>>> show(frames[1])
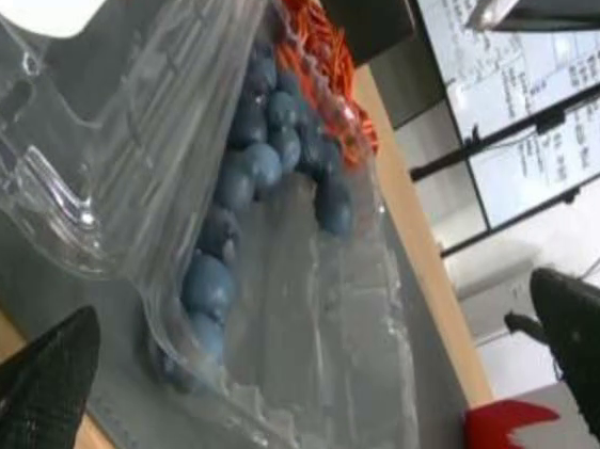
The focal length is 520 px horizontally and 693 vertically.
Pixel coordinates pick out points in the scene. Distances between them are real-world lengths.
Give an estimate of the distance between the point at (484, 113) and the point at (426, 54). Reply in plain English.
Close to 0.362 m.

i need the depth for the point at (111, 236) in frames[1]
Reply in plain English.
0.124 m or so.

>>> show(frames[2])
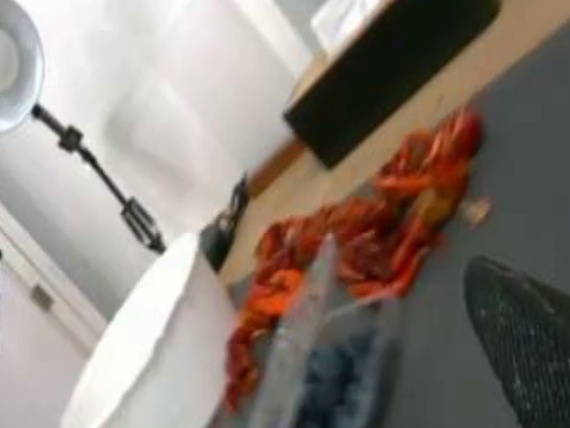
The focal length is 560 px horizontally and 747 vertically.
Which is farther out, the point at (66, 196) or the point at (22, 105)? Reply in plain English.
I'd go with the point at (66, 196).

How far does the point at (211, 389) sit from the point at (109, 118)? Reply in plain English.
I get 0.560 m.

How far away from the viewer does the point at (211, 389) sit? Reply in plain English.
Estimated at 0.538 m.

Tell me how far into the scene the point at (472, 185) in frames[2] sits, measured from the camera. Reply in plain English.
Roughly 0.443 m from the viewpoint.

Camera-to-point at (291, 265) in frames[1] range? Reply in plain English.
Close to 0.245 m.

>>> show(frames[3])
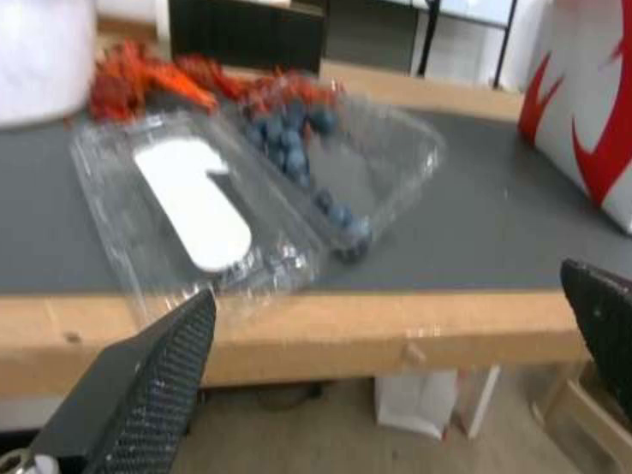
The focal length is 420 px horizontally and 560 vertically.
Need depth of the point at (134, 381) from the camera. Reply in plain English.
Its depth is about 0.082 m.

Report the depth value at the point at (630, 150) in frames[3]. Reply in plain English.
Approximately 0.378 m.

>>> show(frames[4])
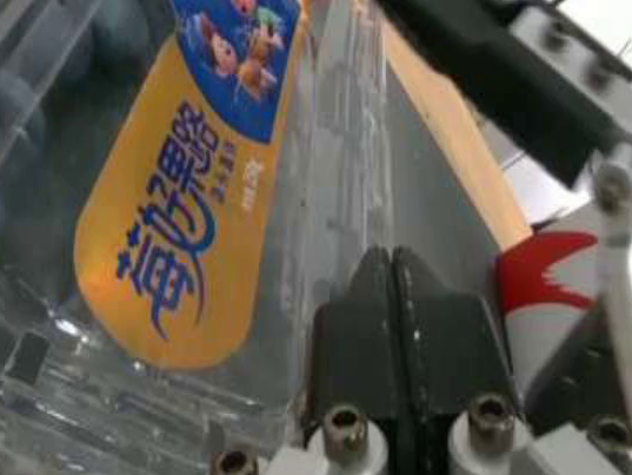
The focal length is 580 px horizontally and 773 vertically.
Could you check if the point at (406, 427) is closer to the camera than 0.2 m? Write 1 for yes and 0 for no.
1

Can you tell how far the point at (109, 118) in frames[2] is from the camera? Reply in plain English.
About 0.971 m.

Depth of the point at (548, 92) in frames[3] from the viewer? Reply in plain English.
About 0.528 m.

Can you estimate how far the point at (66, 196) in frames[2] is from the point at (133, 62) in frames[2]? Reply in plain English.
Roughly 0.323 m in a straight line.

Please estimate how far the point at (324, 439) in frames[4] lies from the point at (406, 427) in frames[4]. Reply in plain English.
They're about 0.016 m apart.

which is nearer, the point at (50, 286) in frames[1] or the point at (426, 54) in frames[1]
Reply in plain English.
Going with the point at (50, 286) in frames[1].

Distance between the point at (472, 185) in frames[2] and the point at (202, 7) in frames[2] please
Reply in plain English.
About 0.453 m, straight-line.

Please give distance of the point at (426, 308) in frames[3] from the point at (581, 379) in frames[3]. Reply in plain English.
1.332 m or so.

